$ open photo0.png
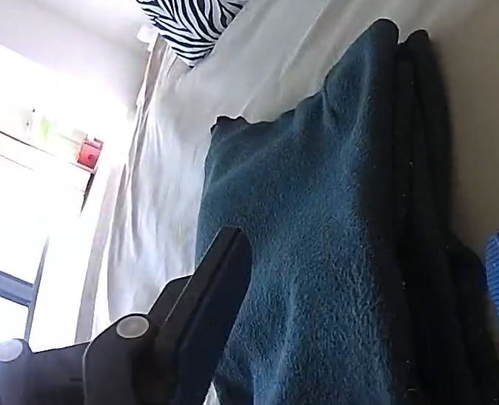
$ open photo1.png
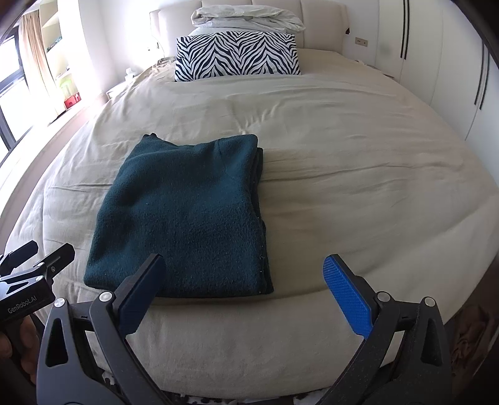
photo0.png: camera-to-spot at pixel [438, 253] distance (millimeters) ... 195
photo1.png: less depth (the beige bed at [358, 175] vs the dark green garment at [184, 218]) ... dark green garment
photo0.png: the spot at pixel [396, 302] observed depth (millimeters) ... 182
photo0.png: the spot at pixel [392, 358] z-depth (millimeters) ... 170
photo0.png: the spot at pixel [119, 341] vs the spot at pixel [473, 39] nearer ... spot at pixel [119, 341]
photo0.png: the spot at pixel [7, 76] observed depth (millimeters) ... 2216
